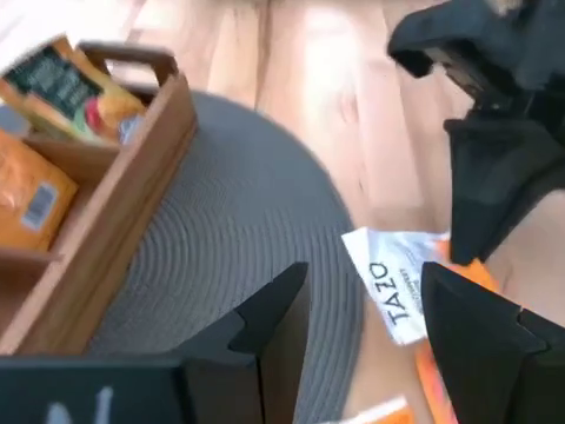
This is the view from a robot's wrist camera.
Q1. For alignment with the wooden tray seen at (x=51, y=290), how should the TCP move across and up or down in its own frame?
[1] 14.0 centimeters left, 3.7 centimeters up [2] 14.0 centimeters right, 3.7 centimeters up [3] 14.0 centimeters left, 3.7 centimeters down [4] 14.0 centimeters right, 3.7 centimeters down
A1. [3]

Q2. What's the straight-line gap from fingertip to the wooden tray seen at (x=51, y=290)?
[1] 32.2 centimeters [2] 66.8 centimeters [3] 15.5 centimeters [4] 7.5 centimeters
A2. [3]

